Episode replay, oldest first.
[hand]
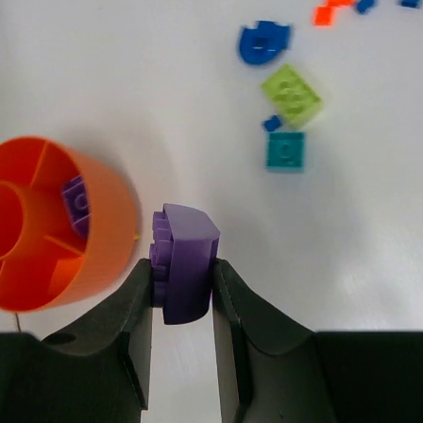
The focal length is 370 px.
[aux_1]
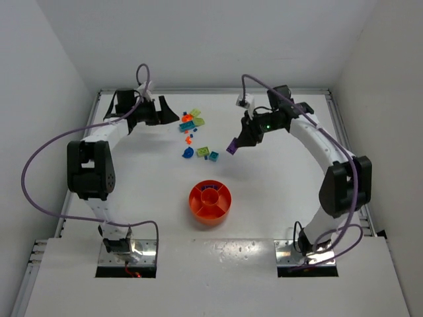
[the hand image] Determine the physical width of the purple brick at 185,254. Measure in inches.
1 in
